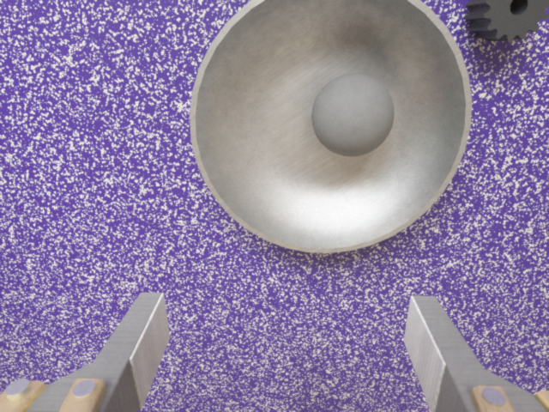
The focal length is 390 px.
depth at the gear at (503,20) - 18.5 cm.
depth at the surface at (371,186) - 23.8 cm.
depth at the ball at (352,115) - 18.4 cm.
depth at the surface at (507,254) - 26.3 cm.
